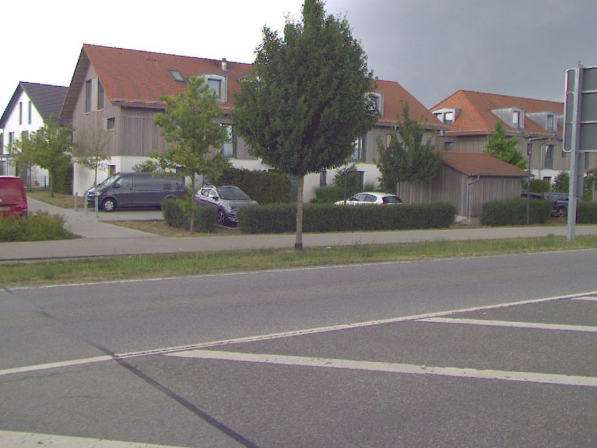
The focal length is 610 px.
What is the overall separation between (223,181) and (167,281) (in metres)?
28.4

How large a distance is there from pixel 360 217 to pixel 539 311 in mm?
18423

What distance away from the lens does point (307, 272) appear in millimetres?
10078

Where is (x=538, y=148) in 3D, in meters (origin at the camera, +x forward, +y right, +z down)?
(59.61, 22.28, -6.86)

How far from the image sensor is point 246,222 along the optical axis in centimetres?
2262

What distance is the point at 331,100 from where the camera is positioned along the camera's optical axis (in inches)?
606

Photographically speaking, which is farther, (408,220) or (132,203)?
(132,203)

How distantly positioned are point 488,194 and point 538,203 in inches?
142

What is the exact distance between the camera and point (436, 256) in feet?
42.2

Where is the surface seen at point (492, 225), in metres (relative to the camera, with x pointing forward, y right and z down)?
(27.71, 8.37, 0.00)

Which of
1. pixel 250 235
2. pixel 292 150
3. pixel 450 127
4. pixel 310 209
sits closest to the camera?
pixel 292 150

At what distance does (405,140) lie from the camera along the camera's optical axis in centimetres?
3163

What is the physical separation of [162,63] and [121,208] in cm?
1452

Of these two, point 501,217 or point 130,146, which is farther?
point 130,146

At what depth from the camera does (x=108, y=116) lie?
37213 mm

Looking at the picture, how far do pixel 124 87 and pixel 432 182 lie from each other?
18.7 metres

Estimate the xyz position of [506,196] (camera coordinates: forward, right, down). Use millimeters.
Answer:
(31278, 10153, -1330)

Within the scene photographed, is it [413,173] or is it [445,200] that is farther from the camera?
[413,173]

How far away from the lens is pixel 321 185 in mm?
41972

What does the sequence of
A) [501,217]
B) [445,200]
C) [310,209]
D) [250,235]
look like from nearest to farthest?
[250,235], [310,209], [445,200], [501,217]

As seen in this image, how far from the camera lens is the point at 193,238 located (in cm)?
1842

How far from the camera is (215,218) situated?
26774 millimetres

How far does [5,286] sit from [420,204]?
22.2 meters
